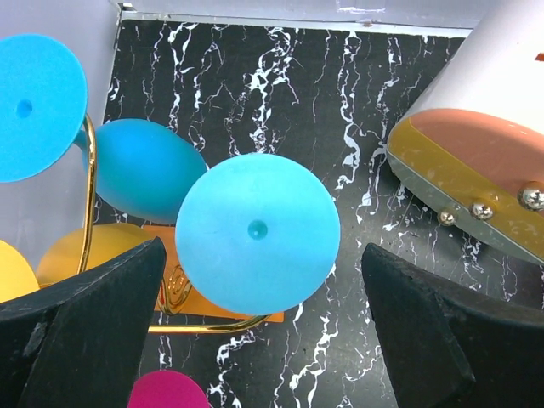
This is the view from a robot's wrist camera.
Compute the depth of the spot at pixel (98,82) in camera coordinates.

About 53.5 cm

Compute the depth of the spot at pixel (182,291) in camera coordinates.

About 36.5 cm

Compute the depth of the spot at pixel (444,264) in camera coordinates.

About 44.6 cm

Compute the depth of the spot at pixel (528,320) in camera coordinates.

About 6.4 cm

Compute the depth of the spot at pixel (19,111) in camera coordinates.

About 16.1 cm

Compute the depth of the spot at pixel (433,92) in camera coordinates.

About 29.2 cm

